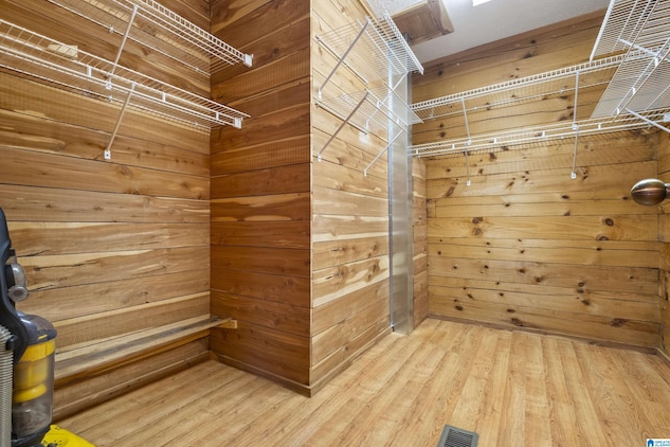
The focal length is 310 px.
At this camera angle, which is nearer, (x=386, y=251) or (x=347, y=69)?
(x=347, y=69)

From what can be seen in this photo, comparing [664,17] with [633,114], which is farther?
[633,114]

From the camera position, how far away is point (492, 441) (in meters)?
1.18

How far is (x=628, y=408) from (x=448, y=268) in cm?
141

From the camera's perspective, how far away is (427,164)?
277 cm

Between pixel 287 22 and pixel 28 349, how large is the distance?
5.58ft

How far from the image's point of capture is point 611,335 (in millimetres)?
2084

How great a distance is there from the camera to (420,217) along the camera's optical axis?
8.67ft

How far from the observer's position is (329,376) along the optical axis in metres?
1.63

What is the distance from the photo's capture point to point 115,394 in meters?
1.45

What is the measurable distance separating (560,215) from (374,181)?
1.40 metres

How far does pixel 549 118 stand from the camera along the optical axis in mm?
2291

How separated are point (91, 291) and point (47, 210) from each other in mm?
395

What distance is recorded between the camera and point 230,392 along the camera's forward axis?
1.52 meters

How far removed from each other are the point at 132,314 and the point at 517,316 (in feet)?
8.52

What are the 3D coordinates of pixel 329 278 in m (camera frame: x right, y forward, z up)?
(-0.03, 1.64, -0.29)

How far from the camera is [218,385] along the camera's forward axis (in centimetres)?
159

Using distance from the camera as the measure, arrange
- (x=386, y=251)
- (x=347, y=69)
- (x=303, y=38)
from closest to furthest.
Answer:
(x=303, y=38), (x=347, y=69), (x=386, y=251)

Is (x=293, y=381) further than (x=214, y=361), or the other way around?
(x=214, y=361)

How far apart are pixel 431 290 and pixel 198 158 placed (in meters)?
2.16

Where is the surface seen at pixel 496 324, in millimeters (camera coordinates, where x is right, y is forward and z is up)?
(1304, 2460, -812)

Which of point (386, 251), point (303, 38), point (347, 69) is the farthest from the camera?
point (386, 251)

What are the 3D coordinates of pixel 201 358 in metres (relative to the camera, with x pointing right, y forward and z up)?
(-0.81, 1.86, -0.82)
